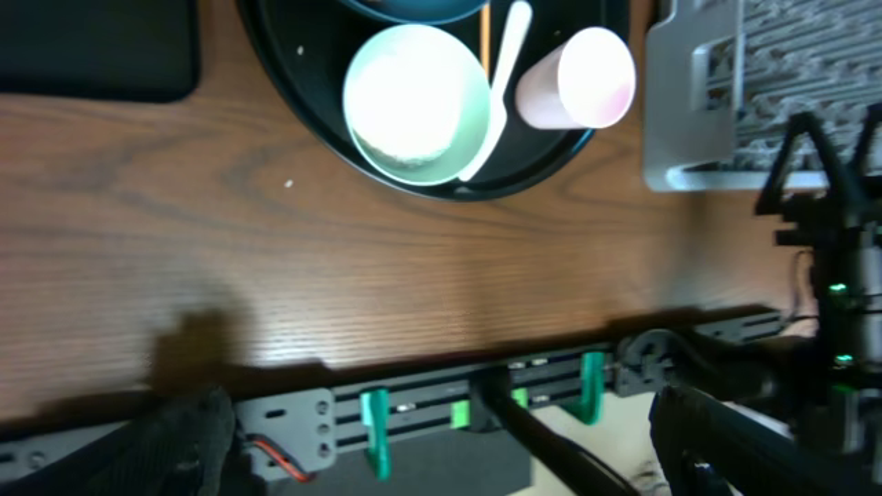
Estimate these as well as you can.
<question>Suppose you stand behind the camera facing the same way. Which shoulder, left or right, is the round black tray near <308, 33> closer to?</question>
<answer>Left</answer>
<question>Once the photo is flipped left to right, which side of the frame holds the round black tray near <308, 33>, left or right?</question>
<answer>Right</answer>
